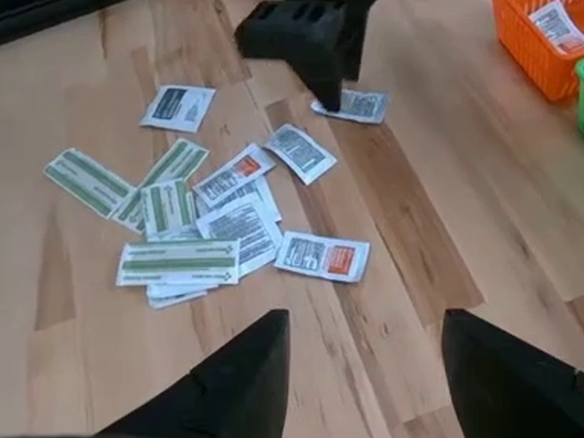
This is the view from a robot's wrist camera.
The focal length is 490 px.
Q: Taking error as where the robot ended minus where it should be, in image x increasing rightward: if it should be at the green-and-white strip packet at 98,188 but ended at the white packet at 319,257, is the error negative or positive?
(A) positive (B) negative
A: A
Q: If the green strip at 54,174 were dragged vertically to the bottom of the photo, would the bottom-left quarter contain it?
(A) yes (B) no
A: A
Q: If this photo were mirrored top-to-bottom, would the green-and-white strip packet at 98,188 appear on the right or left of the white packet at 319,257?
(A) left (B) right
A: A
